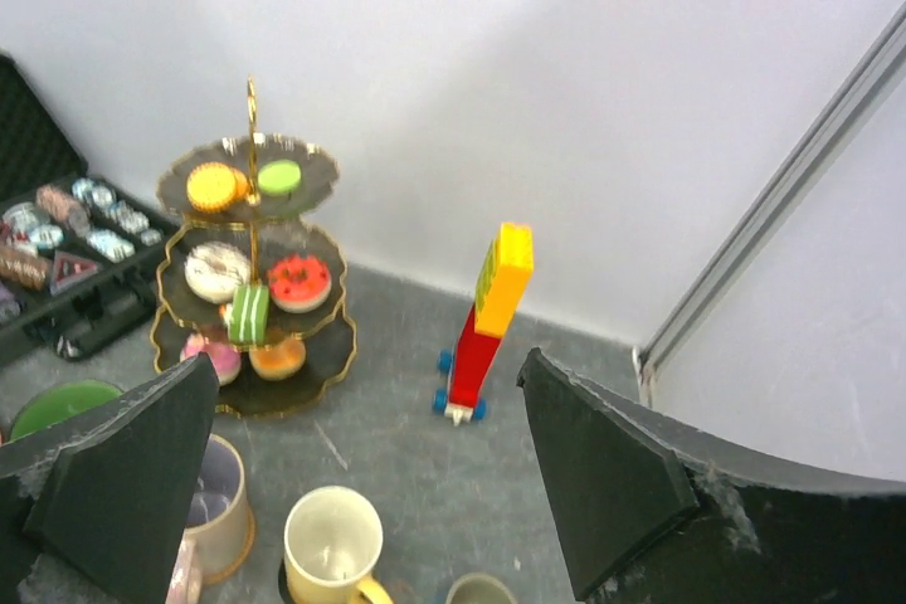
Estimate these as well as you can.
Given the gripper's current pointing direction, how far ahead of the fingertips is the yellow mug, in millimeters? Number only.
68
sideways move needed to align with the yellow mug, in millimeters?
34 left
